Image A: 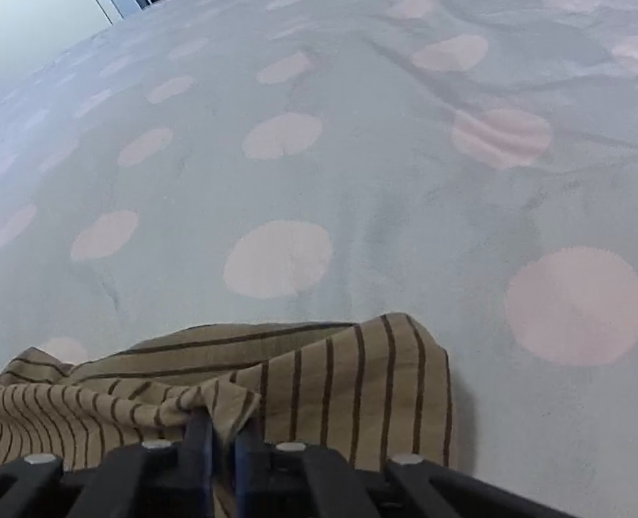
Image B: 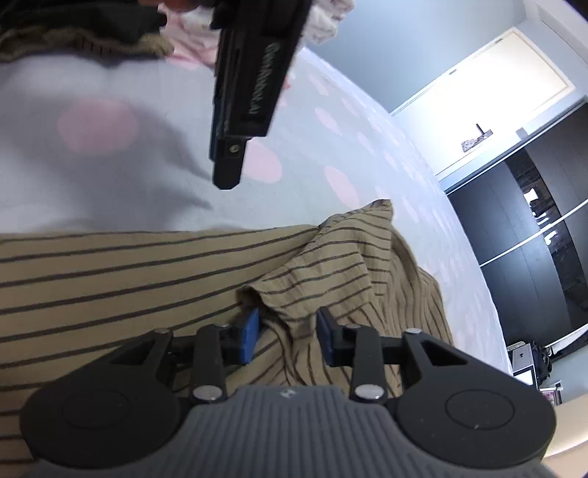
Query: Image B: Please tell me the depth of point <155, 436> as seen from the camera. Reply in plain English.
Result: About 40 millimetres.
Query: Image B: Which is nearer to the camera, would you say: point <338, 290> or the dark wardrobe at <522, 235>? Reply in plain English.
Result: Point <338, 290>, it seems.
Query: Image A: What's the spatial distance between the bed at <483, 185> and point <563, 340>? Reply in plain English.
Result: The distance is about 118 millimetres.
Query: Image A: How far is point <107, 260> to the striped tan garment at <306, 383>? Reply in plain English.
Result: Roughly 273 millimetres in a straight line.
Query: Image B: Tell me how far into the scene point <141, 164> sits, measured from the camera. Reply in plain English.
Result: It's roughly 161 millimetres from the lens.
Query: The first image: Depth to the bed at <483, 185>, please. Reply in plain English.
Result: 309 millimetres, roughly.
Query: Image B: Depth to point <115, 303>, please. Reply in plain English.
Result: Maybe 113 millimetres.
